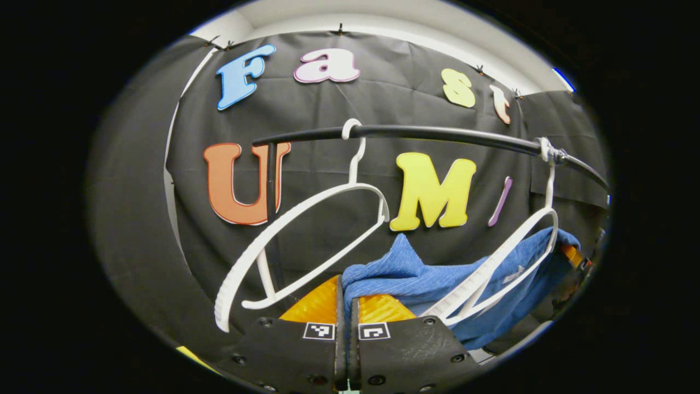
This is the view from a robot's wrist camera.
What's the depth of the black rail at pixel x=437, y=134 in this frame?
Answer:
I'd estimate 0.149 meters.
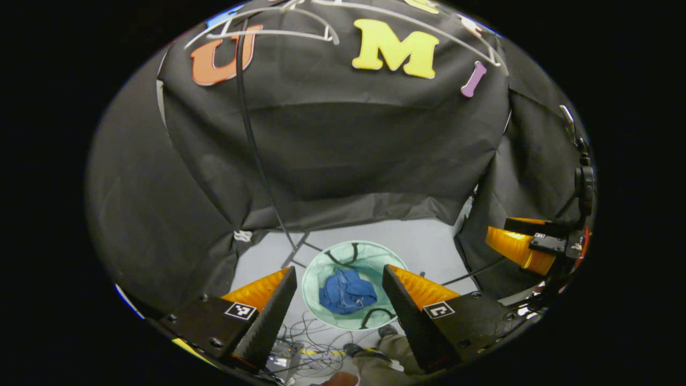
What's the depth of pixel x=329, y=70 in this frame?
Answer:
I'd estimate 0.436 meters.
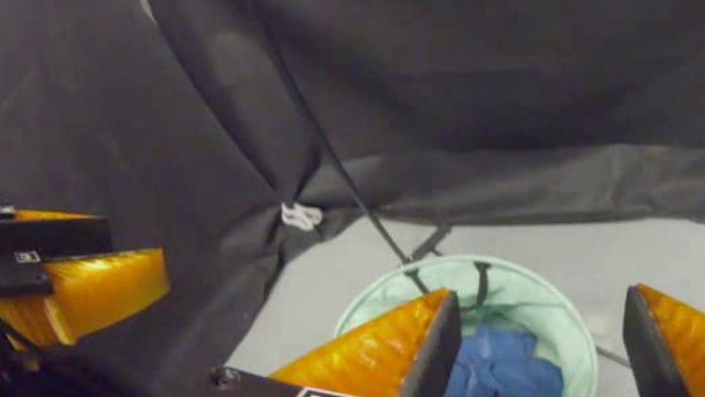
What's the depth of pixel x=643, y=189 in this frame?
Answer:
I'd estimate 0.918 meters.
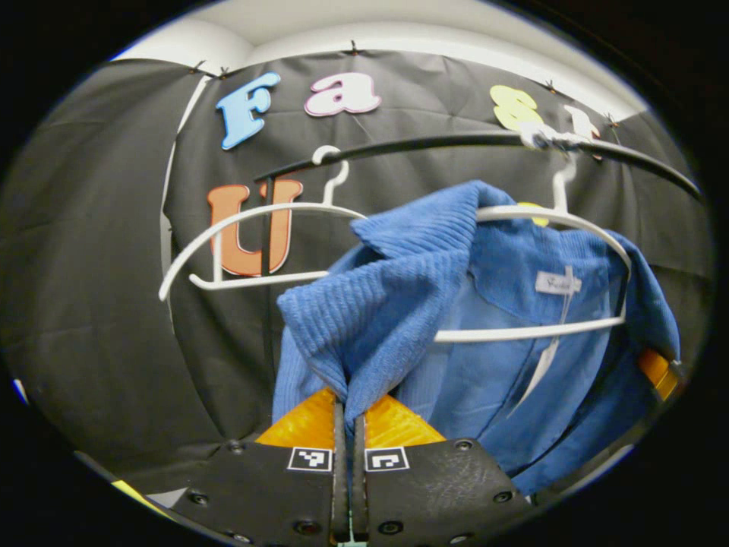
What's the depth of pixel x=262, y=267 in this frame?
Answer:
I'd estimate 0.396 meters.
